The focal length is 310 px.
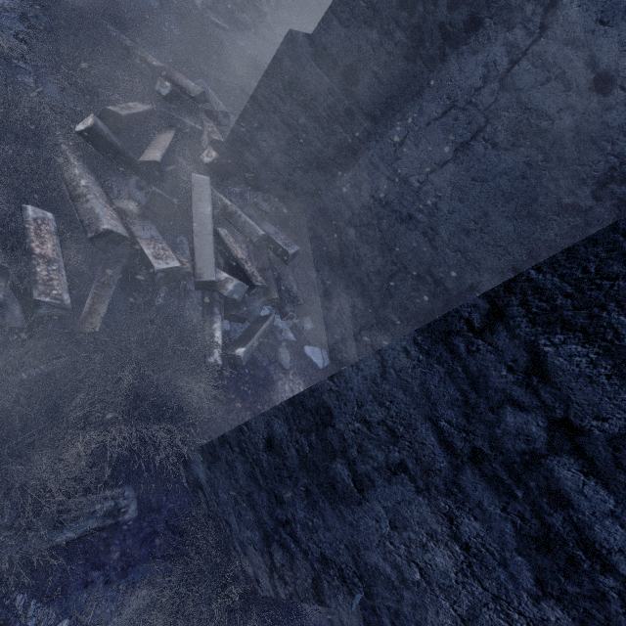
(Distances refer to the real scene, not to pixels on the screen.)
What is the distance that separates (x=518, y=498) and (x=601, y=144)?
3.12 m

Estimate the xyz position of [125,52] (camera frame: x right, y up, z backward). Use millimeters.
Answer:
(-2702, 3761, -4516)

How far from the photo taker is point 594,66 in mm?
2643

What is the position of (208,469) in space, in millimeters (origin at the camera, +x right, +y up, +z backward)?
(-800, -1197, -2402)

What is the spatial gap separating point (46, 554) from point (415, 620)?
1974mm

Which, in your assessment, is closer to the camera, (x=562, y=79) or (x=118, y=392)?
(x=118, y=392)

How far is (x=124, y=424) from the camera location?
2.38 metres

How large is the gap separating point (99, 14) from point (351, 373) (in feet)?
22.1

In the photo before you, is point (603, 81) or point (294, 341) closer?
point (603, 81)

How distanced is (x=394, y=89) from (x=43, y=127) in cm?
370

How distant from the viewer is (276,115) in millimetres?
3977

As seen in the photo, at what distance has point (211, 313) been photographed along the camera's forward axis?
3447mm

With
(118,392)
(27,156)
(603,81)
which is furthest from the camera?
(27,156)

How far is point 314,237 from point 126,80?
10.3ft

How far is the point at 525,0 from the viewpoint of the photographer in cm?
285

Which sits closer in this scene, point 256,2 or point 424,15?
point 424,15

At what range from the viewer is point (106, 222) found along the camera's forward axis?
2.65m

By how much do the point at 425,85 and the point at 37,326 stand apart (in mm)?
4369

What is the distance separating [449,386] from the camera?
48.3 inches

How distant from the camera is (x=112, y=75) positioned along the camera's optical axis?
4.04 metres

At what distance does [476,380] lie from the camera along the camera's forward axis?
3.82ft

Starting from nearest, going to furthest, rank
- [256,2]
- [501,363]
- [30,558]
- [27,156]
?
[501,363] < [30,558] < [27,156] < [256,2]

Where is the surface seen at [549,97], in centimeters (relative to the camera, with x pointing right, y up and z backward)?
(214, 196, -284)
